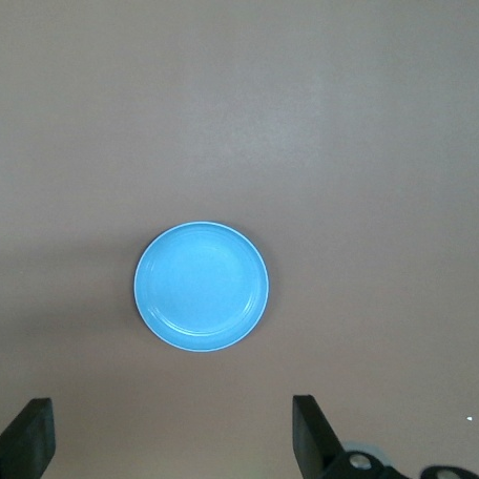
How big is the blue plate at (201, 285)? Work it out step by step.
Physical size ~ 19.9 cm
Edge pixels: (133, 286), (269, 286)
Size in pixels = 269 - 133 = 136 px
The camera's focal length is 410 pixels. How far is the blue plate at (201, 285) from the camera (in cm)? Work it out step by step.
Distance from the camera = focal length * physical size / size in pixels = 410 * 19.9 / 136 = 60.0 cm
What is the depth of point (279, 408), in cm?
65.0
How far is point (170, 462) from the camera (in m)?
0.669
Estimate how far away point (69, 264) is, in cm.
61.4
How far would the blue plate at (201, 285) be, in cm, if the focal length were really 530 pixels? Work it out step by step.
Distance from the camera = focal length * physical size / size in pixels = 530 * 19.9 / 136 = 77.6 cm
